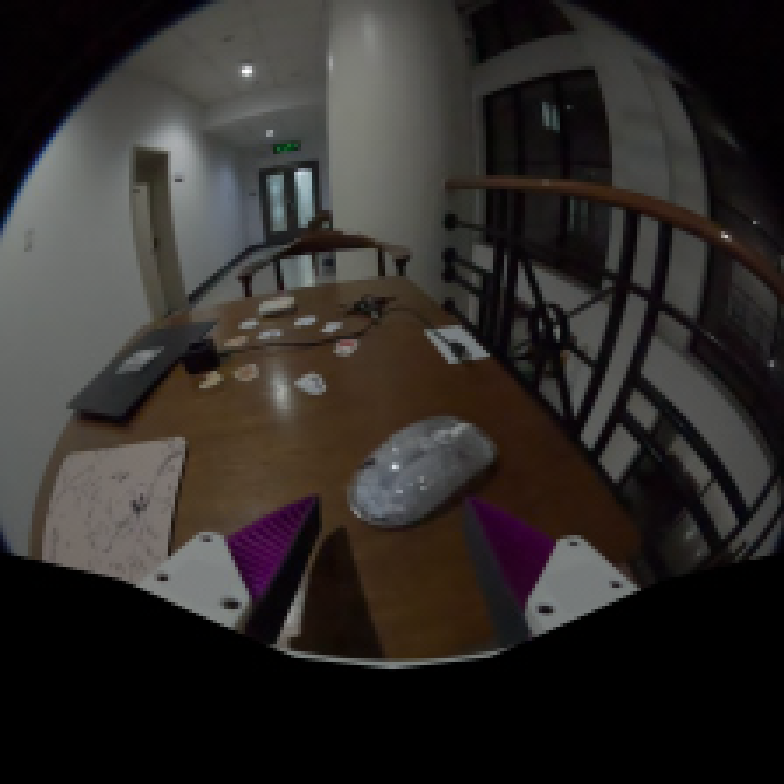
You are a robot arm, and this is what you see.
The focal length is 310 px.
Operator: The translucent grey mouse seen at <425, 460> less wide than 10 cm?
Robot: Yes
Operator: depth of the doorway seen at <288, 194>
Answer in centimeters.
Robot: 544 cm
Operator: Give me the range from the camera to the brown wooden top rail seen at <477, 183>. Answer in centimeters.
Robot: 100 cm
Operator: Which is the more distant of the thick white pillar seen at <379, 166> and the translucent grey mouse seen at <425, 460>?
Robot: The thick white pillar
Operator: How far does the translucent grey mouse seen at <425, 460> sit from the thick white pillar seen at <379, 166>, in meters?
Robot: 1.53 m
